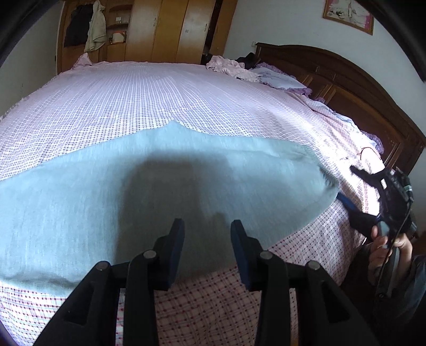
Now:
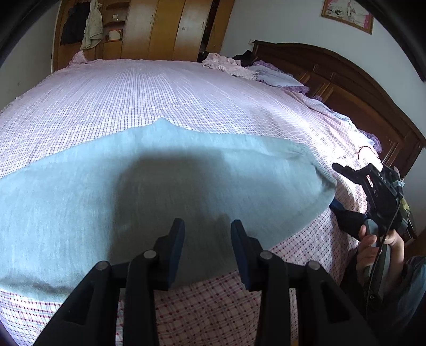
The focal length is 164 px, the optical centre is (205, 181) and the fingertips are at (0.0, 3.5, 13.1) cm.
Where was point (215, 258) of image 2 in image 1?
[216, 255]
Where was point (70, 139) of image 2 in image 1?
[83, 140]
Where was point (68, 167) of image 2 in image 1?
[84, 165]
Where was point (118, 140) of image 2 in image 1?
[132, 140]
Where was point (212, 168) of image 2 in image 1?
[221, 168]
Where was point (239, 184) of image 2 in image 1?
[245, 183]
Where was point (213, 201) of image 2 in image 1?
[217, 200]
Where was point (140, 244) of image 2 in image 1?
[148, 240]
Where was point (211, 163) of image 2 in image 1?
[219, 164]
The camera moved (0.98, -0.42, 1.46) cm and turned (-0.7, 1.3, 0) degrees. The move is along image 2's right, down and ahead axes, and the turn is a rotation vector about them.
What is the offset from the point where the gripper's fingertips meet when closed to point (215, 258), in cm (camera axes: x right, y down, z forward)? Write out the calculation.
Same point in image 1: (216, 255)
Lens distortion: small
Without the rotation = (216, 255) rotated by (0.7, -1.3, 0) degrees = (212, 253)
Shift in y = 253 − 258 = -5 px, too small to triangulate
Depth ≈ 13.0 cm
Right of the camera ≈ 0.8 cm
Down from the camera ≈ 6.6 cm
From the fingertips = (right, down, depth) − fingertips = (0.8, 6.6, 13.0) − (0.0, 3.5, 13.1) = (0.8, 3.1, -0.1) cm
Is that point where the fingertips would close? no
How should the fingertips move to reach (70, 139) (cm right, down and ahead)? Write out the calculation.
Same point in image 1: (83, 140)
Lens distortion: too large to triangulate
Depth ≈ 18.9 cm
Right of the camera ≈ -21.5 cm
Down from the camera ≈ -6.7 cm
From the fingertips = (right, down, depth) − fingertips = (-21.5, -6.7, 18.9) − (0.0, 3.5, 13.1) = (-21.5, -10.2, 5.8) cm
Is that point where the fingertips would close? no
